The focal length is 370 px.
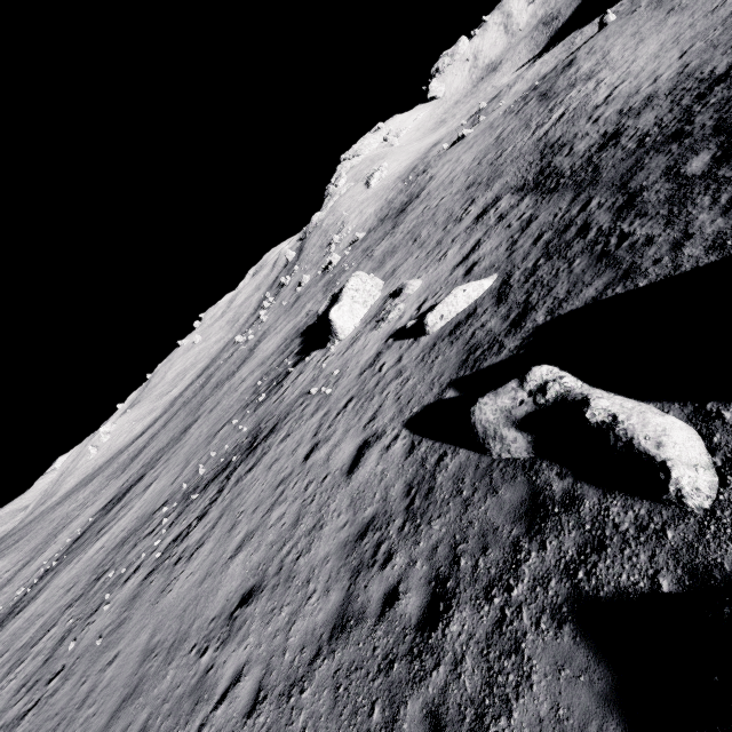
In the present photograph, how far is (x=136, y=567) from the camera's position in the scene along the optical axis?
16.7 metres

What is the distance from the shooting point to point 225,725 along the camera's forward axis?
22.4 feet

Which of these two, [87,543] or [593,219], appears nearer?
[593,219]

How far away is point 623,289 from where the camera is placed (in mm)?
7852

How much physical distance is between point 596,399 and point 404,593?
448 centimetres

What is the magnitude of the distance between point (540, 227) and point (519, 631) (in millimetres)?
13580

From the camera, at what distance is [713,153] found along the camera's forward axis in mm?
9258

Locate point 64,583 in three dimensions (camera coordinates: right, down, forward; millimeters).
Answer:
(-19145, 13841, 23250)

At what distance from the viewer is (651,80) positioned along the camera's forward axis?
17891mm

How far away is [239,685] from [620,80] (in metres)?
33.0

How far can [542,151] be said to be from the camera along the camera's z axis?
74.6 feet

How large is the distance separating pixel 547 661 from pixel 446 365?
7838 mm

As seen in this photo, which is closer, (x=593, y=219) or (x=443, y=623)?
(x=443, y=623)

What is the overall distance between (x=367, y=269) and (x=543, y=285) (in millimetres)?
27296

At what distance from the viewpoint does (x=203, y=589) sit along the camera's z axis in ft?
36.9

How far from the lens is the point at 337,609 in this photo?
23.2 feet

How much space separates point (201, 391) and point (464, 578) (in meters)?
54.7

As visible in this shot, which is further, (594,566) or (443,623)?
(443,623)

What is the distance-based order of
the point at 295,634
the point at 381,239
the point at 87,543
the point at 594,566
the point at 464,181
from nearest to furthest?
the point at 594,566
the point at 295,634
the point at 87,543
the point at 464,181
the point at 381,239

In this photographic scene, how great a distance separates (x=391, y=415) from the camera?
37.2 ft

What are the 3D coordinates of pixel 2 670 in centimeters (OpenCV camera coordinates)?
(-1809, 1519, 1823)

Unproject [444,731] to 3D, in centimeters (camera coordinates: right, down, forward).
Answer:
(94, 436, 437)

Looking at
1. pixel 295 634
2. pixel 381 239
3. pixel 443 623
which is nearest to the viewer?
pixel 443 623
